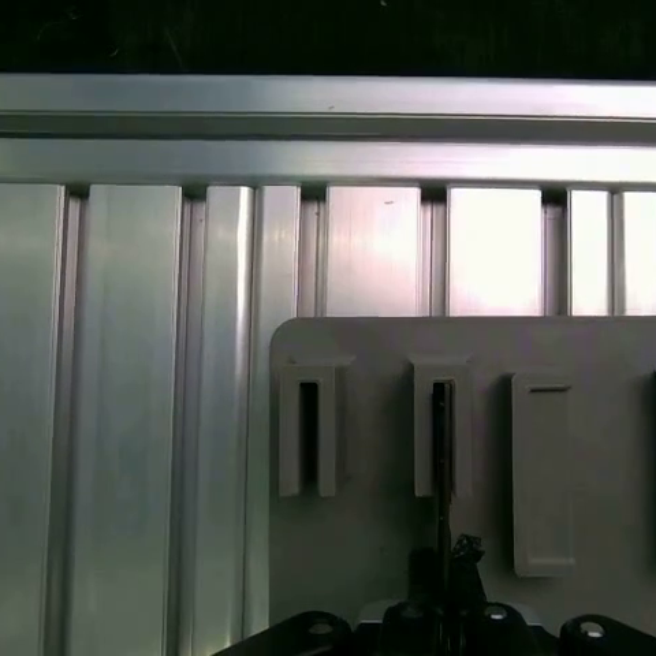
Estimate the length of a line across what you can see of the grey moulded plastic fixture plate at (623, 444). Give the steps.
Real size ≈ 9.2 cm
Edge pixels: (554, 319), (554, 617)
Size in pixels = 617 - 319 = 298 px
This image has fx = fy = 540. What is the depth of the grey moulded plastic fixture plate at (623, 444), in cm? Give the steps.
Depth = focal length * real size / size in pixels = 540 * 9.2 / 298 = 16.7 cm
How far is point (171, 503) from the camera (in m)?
0.17
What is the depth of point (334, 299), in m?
0.18
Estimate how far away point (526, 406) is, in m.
0.16
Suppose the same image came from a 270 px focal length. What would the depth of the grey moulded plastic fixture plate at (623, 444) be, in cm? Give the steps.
Depth = focal length * real size / size in pixels = 270 * 9.2 / 298 = 8.3 cm
